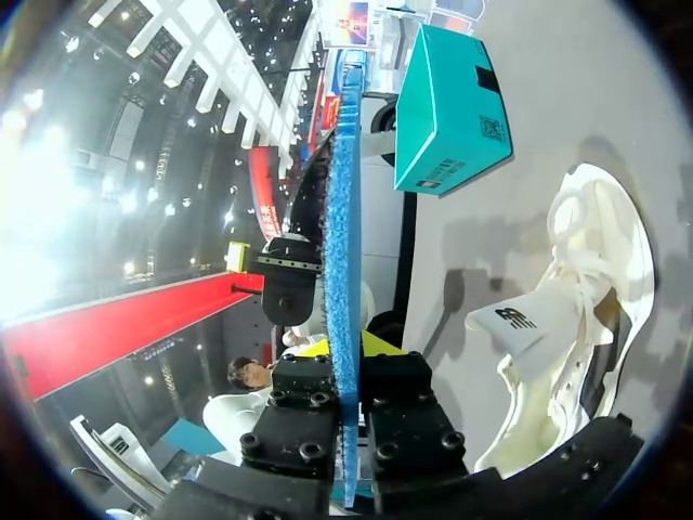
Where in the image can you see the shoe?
(579, 314)

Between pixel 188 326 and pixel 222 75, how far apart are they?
6.215 metres

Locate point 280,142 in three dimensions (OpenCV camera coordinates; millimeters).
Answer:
(-1916, -2899, 5565)

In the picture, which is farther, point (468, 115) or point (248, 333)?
point (248, 333)

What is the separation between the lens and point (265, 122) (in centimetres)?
547.9

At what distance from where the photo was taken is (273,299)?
264 mm

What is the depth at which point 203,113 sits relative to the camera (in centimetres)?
389.9

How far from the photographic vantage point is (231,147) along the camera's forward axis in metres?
5.052

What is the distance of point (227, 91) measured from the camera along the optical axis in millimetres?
4250

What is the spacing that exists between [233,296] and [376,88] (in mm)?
6077

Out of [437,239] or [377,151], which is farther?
[377,151]

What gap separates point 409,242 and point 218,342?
18.163ft

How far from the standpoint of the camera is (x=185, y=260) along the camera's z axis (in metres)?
4.155

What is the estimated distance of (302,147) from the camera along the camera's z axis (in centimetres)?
561.9

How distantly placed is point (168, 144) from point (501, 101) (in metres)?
5.448

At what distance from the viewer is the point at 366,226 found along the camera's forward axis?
8.562 ft

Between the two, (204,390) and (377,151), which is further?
(204,390)

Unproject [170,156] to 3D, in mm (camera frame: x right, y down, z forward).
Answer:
(-3818, -1956, 3429)
